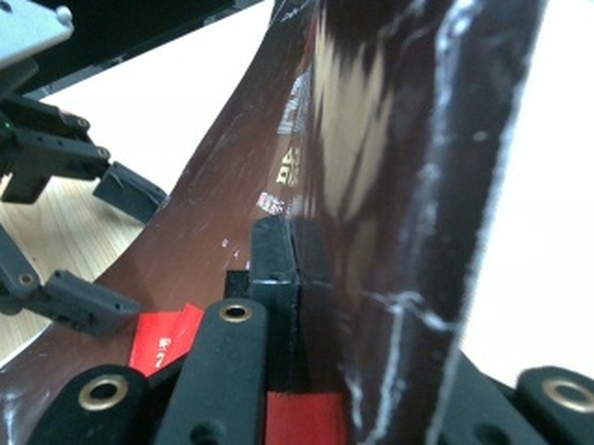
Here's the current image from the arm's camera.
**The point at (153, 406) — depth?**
5.7cm.

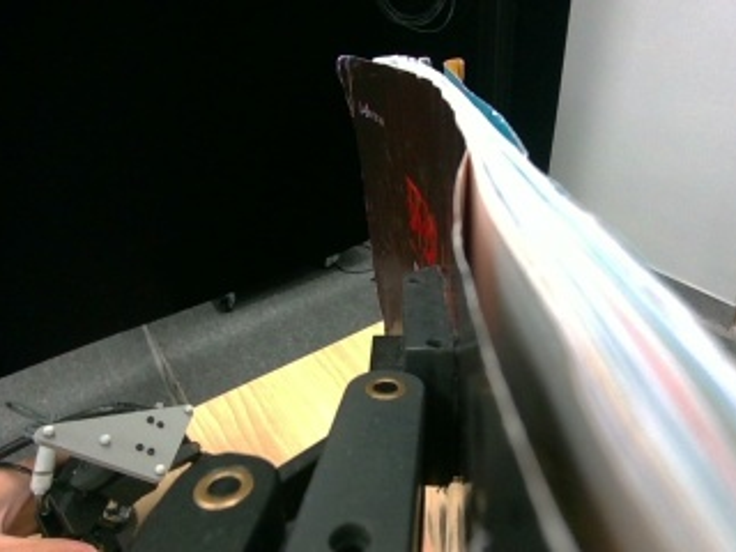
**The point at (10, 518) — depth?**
32.4cm.

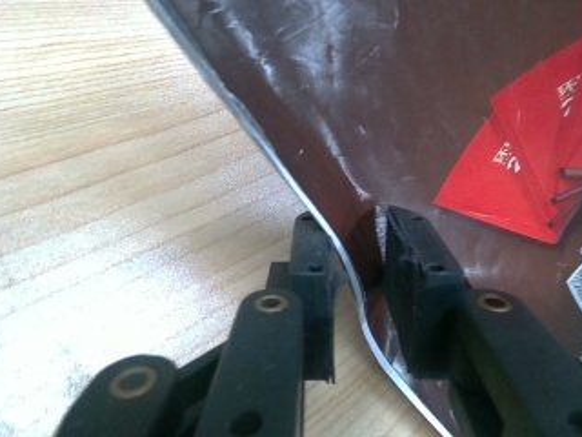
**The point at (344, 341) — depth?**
11.8cm.

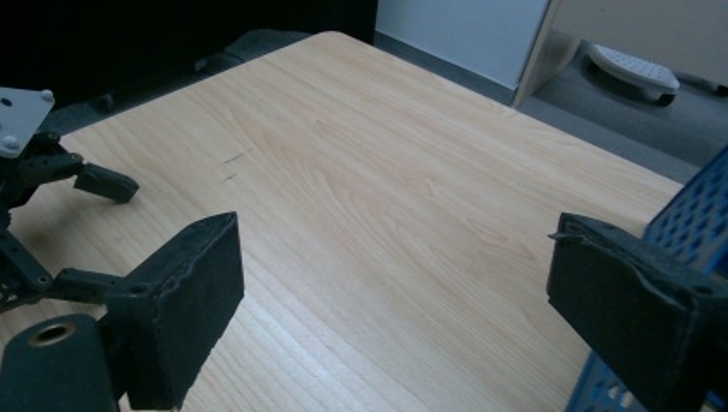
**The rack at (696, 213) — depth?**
22.8cm.

